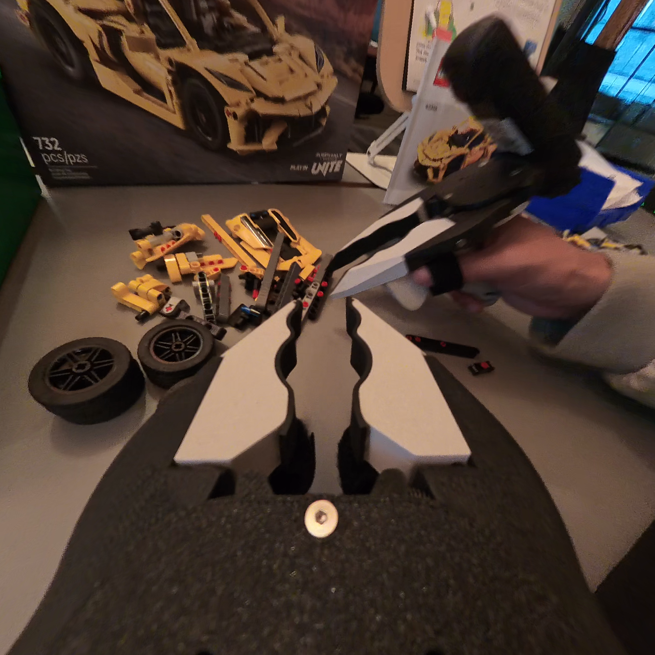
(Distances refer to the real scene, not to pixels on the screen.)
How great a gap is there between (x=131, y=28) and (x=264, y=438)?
380mm

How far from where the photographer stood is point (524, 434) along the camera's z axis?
0.687ft

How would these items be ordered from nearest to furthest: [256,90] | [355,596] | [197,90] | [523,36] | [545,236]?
1. [355,596]
2. [545,236]
3. [197,90]
4. [256,90]
5. [523,36]

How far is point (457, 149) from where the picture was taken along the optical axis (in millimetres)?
437

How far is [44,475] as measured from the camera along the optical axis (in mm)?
134

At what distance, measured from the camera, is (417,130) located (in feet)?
1.261

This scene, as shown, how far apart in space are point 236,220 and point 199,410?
0.262 meters

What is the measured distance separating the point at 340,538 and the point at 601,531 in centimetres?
23.0

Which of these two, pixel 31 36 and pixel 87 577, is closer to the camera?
pixel 87 577

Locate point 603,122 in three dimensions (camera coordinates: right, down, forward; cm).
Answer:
(397.8, -295.3, 395.4)

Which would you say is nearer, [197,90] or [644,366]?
[644,366]

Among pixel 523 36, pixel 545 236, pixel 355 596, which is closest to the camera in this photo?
pixel 355 596

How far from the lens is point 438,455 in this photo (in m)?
0.064

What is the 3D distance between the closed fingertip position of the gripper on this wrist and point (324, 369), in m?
0.075

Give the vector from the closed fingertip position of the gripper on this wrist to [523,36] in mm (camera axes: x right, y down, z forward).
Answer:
(309, -444, 281)

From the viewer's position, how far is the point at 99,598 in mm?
41

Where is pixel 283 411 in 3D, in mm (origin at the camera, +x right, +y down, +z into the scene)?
(-12, 23, 74)

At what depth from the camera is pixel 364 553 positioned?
0.149 ft

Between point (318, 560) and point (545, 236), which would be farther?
point (545, 236)

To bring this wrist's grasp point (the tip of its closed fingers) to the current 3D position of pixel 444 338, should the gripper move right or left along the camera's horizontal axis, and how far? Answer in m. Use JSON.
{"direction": "right", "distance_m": 0.112}

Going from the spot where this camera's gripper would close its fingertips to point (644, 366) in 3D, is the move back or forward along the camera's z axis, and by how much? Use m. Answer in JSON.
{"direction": "forward", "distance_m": 0.060}

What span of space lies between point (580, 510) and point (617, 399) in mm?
142

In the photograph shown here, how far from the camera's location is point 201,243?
281 millimetres

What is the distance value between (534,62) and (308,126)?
41.8cm

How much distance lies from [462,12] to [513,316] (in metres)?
0.423

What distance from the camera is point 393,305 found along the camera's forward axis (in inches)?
11.05

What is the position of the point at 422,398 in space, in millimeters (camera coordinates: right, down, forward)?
(27, 20, 79)
